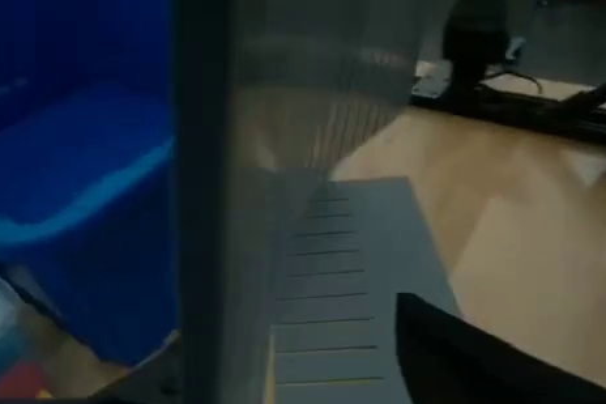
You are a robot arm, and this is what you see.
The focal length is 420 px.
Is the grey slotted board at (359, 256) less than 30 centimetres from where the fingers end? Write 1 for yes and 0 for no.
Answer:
0
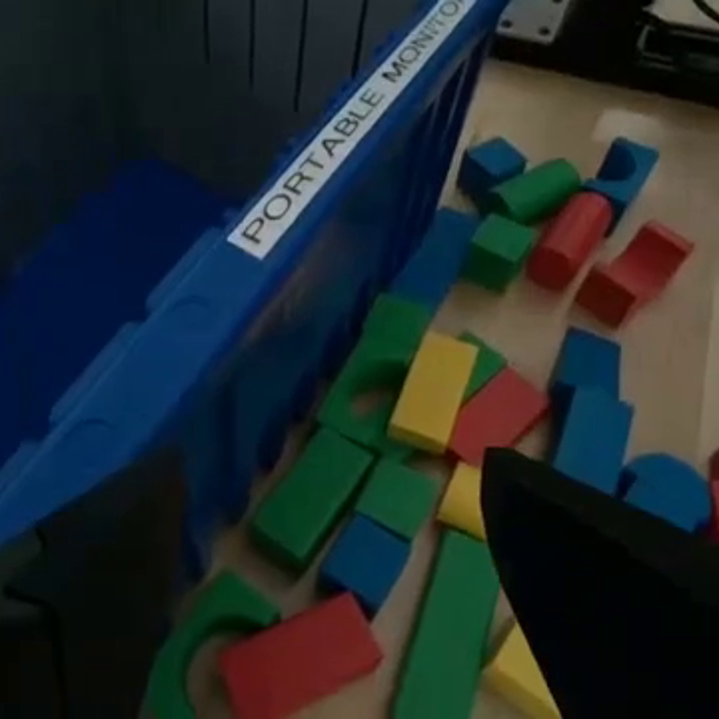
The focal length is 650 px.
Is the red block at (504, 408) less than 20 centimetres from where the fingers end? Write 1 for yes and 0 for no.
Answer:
0
